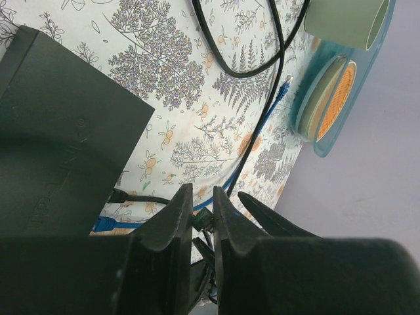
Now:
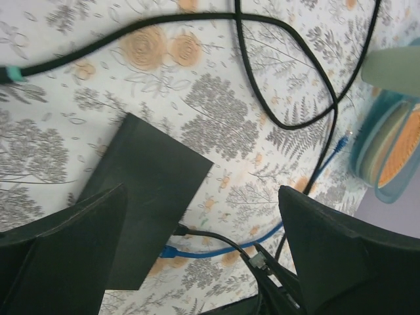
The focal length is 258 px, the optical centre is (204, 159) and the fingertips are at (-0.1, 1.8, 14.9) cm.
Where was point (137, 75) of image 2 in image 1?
out of view
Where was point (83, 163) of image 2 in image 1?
out of view
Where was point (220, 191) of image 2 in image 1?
[163, 148]
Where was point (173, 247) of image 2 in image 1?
[110, 218]
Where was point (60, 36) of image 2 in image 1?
out of view
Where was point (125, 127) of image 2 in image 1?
[15, 49]
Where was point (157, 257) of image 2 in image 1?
[89, 231]
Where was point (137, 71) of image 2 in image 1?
out of view
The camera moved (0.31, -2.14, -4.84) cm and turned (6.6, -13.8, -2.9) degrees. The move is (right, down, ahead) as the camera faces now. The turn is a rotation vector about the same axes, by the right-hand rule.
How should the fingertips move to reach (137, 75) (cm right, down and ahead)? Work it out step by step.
Same point in image 1: out of view, so can't triangulate
Estimated depth ~ 21.6 cm
Right of the camera = (x - centre x) * depth / focal length = (137 - 204) * 21.6 / 258 = -5.6 cm
Down from the camera = (y - centre y) * depth / focal length = (75 - 159) * 21.6 / 258 = -7.0 cm
From the fingertips = (right, down, depth) - fingertips = (-5.6, -7.0, 21.6) - (-0.1, 1.8, 14.9) = (-5.5, -8.8, 6.7) cm
Would the fingertips close on that exact spot? no
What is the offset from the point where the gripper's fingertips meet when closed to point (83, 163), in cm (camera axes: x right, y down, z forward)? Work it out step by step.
Same point in image 1: out of view, so can't triangulate
Estimated depth ~ 21.5 cm
Right of the camera = (x - centre x) * depth / focal length = (83 - 204) * 21.5 / 258 = -10.1 cm
Down from the camera = (y - centre y) * depth / focal length = (163 - 159) * 21.5 / 258 = 0.3 cm
From the fingertips = (right, down, depth) - fingertips = (-10.1, 0.3, 21.5) - (-0.1, 1.8, 14.9) = (-10.0, -1.5, 6.6) cm
Would the fingertips close on that exact spot? no
